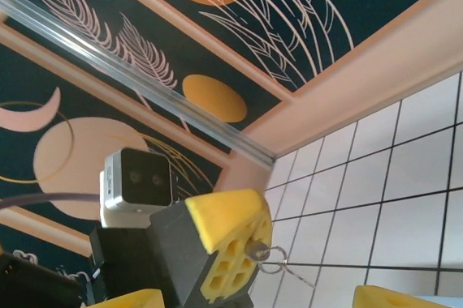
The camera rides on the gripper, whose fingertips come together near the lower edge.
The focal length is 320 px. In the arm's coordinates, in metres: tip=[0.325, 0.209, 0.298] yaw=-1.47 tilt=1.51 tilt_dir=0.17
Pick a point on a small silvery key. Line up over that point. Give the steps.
Small silvery key: pixel (256, 248)
Going straight down, the gripper lands: below the picture
Gap right in the picture ~ -0.035 m
Gap up in the picture ~ 0.071 m
Picture right, in the arm's axes = (cos(yaw), sin(yaw)) = (cos(-1.47), sin(-1.47)) = (0.101, -0.995)
Picture up, in the arm's axes = (-sin(yaw), cos(yaw)) = (0.995, 0.101)
Move = gap right * picture right + gap up * picture up = -0.035 * (0.101, -0.995) + 0.071 * (0.995, 0.101) = (0.067, 0.042) m
New position = tip + move = (0.325, 0.209) + (0.067, 0.042) = (0.392, 0.251) m
Distance to move = sqrt(0.067**2 + 0.042**2) = 0.079 m
Lined up to begin with (within 0.02 m)? 0.079 >= 0.02, so no
